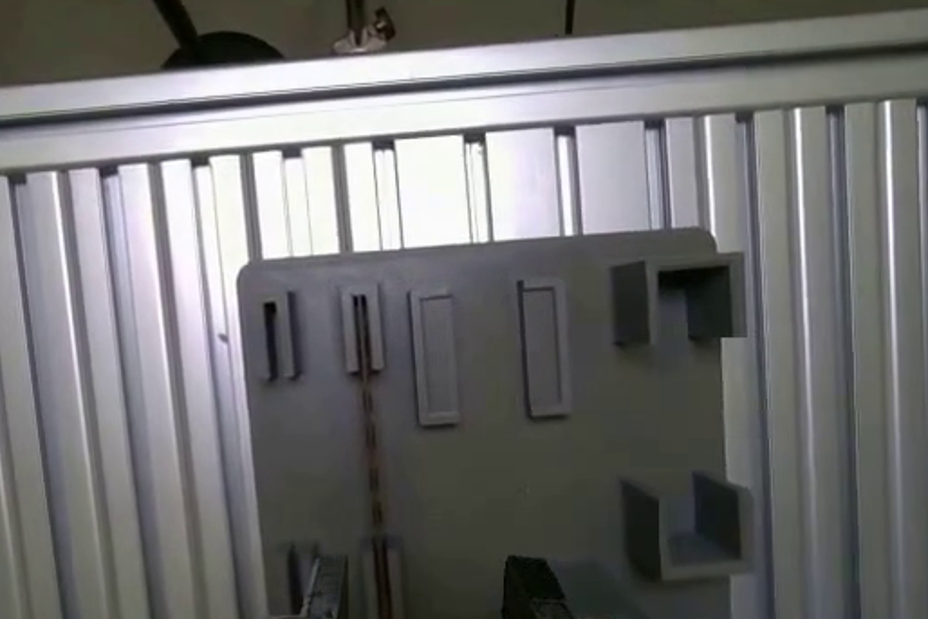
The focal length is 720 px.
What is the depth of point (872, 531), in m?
0.321
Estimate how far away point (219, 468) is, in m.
0.317
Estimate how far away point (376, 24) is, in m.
0.749
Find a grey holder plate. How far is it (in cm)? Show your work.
Pixel: (547, 385)
Endpoints: (258, 504), (722, 466)
Span in pixels = √((722 − 258)² + (504 − 466)²) = 466 px
Actual span ≈ 20.4 cm
Distance = focal length × actual span ÷ span in pixels = 720 × 20.4 ÷ 466 = 31.5 cm
